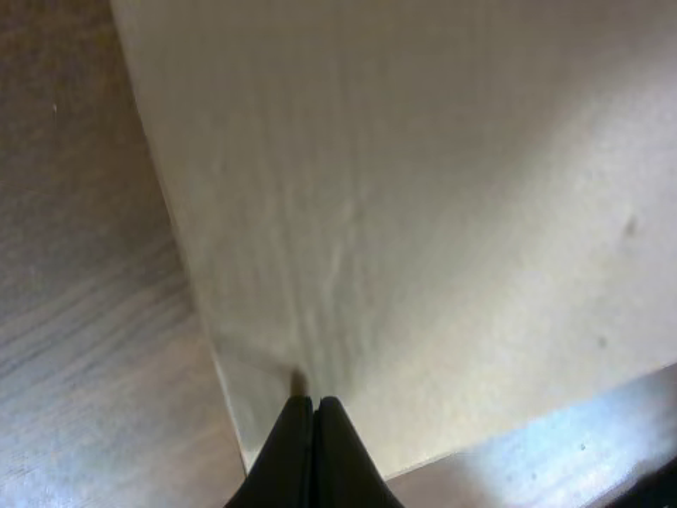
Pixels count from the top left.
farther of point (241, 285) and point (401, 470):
point (401, 470)
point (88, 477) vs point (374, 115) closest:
point (374, 115)
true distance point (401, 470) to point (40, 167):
23.3cm
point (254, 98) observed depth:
15.8cm
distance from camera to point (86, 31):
14.7cm
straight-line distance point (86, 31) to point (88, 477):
18.3cm
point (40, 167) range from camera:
15.4cm
